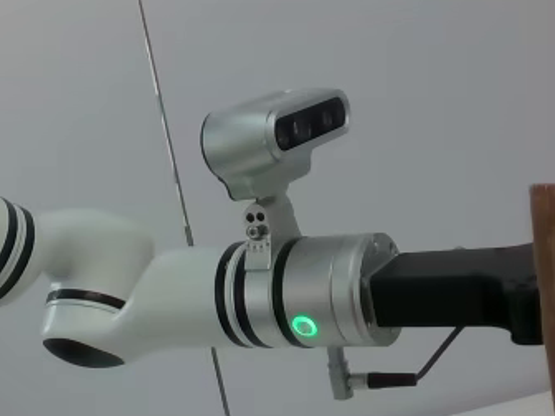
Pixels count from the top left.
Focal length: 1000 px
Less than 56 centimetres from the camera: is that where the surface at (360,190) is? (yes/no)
No.
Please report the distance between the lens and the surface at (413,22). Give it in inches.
35.0 inches.
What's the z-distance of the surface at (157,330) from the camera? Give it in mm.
559 millimetres.
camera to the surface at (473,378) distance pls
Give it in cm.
90.7 centimetres.
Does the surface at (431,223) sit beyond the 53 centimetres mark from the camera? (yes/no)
Yes.
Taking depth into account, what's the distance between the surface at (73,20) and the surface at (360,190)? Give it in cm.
28.7 centimetres.
